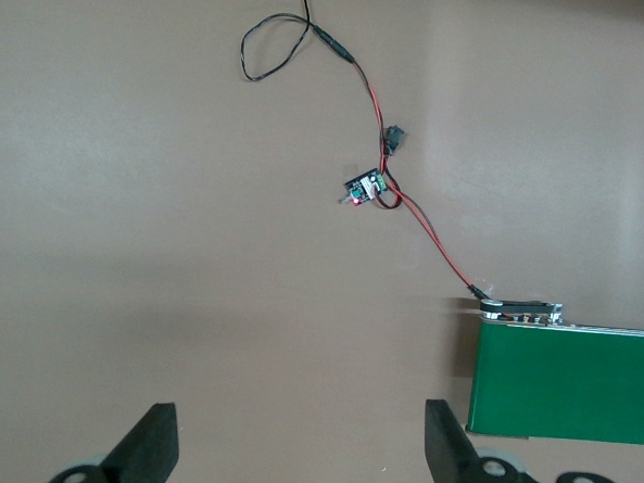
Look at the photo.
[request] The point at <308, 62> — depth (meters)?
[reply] 0.572 m or so.
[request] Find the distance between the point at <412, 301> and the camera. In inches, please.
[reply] It's roughly 23.6 in from the lens.
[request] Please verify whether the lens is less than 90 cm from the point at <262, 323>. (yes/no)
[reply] Yes
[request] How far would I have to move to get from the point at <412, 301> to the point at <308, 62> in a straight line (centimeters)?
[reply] Roughly 35.9 cm in a straight line.
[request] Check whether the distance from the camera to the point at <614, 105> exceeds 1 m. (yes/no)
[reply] No
